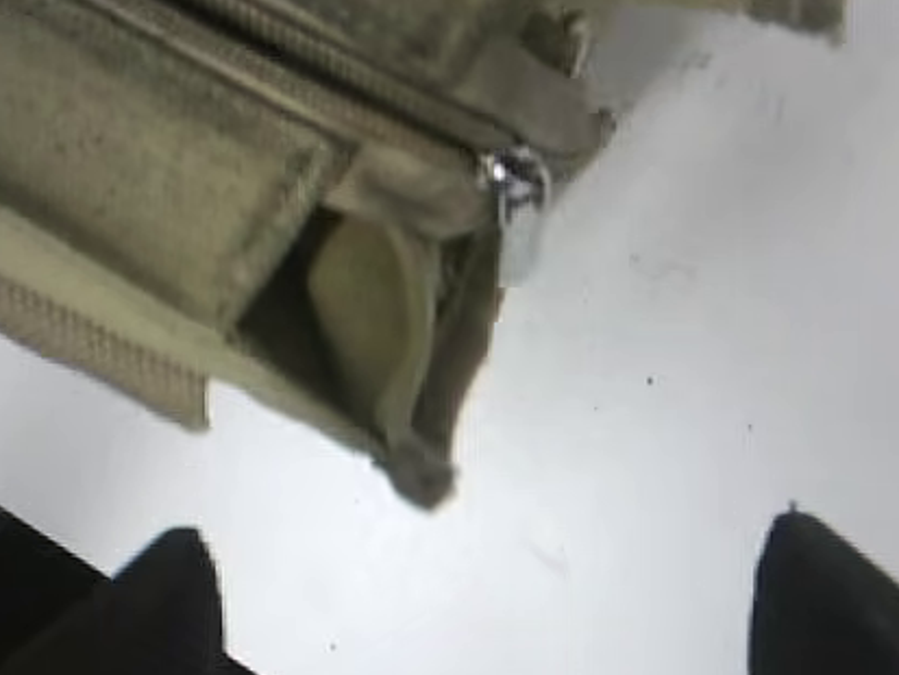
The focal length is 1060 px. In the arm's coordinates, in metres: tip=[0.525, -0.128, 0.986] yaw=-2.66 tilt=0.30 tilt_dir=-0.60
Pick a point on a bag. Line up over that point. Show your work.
Bag: at (249, 144)
Where the gripper would land: (574, 358)
Offset right in the picture ~ -0.036 m
Offset up in the picture ~ 0.054 m
Picture right, in the arm's axes = (cos(yaw), sin(yaw)) = (cos(-2.66), sin(-2.66)) = (-0.886, -0.463)
Picture up, in the arm's axes = (-sin(yaw), cos(yaw)) = (0.463, -0.886)
Move = offset right * picture right + offset up * picture up = -0.036 * (-0.886, -0.463) + 0.054 * (0.463, -0.886) = (0.057, -0.031) m
Goal = tip + move = (0.525, -0.128) + (0.057, -0.031) = (0.582, -0.159) m
Distance to move = sqrt(0.057**2 + (-0.031)**2) = 0.065 m
Lined up already (within 0.02 m)? 0.065 >= 0.02, so no
